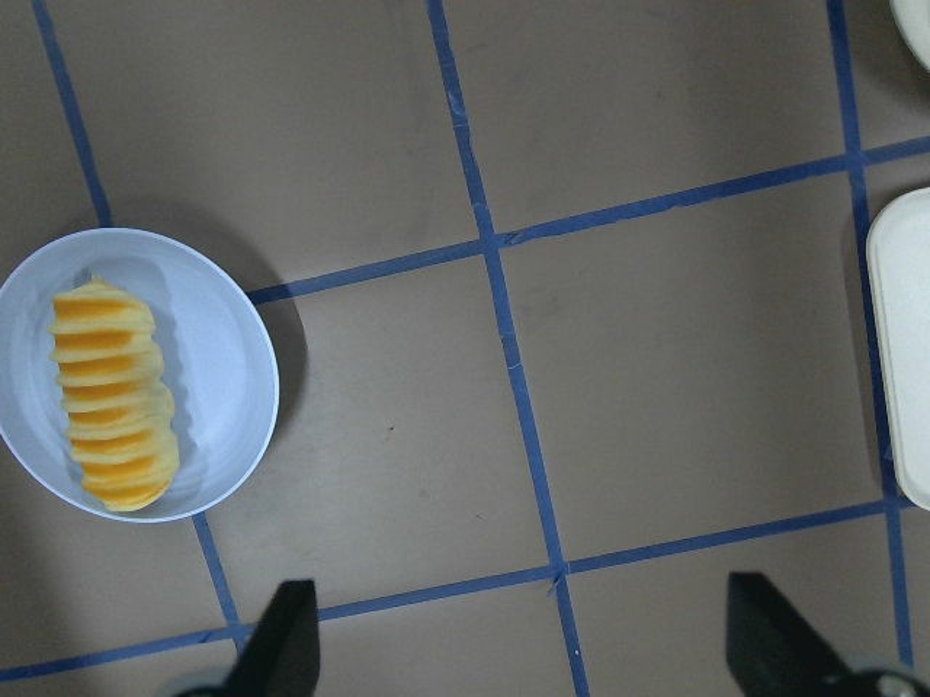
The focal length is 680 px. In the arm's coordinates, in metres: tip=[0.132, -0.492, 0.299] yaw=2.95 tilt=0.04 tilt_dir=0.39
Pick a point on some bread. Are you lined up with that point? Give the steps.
Bread: pixel (118, 402)
Spot straight below the gripper: (501, 373)
Gap right in the image: about -0.244 m
Gap up in the image: about -0.007 m
Image right, in the arm's axes = (cos(yaw), sin(yaw)) = (cos(2.95), sin(2.95)) = (-0.982, 0.190)
Image up, in the arm's axes = (-sin(yaw), cos(yaw)) = (-0.190, -0.982)
Move = gap right * image right + gap up * image up = -0.244 * (-0.982, 0.190) + (-0.007) * (-0.190, -0.982) = (0.241, -0.039) m
Target = tip + move = (0.132, -0.492) + (0.241, -0.039) = (0.373, -0.531) m
Length of the move = sqrt(0.241^2 + (-0.039)^2) = 0.244 m
Lined up (within 0.02 m)? 0.244 >= 0.02, so no
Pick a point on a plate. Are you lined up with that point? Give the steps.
Plate: pixel (211, 334)
Spot straight below the gripper: (501, 373)
Gap right in the image: about -0.197 m
Gap up in the image: about 0.032 m
Image right, in the arm's axes = (cos(yaw), sin(yaw)) = (cos(2.95), sin(2.95)) = (-0.982, 0.190)
Image up, in the arm's axes = (-sin(yaw), cos(yaw)) = (-0.190, -0.982)
Move = gap right * image right + gap up * image up = -0.197 * (-0.982, 0.190) + 0.032 * (-0.190, -0.982) = (0.187, -0.069) m
Target = tip + move = (0.132, -0.492) + (0.187, -0.069) = (0.319, -0.561) m
Length of the move = sqrt(0.187^2 + (-0.069)^2) = 0.199 m
Lined up (within 0.02 m)? 0.199 >= 0.02, so no
